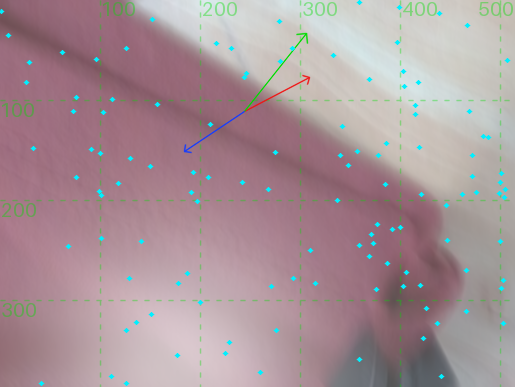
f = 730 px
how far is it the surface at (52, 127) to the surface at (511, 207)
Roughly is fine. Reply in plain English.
I get 9 centimetres.
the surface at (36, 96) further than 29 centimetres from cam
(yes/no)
no
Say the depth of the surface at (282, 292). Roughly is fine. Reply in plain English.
Maybe 14 centimetres.
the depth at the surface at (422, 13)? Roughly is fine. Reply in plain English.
Roughly 13 centimetres from the viewpoint.
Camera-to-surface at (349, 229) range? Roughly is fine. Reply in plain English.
I'd say 14 centimetres.
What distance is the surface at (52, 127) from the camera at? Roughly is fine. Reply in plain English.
About 14 centimetres.
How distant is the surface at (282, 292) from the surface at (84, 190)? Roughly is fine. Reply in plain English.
Looks like 4 centimetres.
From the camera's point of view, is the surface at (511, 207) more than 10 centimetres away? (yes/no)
yes
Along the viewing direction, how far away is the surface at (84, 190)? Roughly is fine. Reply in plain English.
Maybe 14 centimetres.
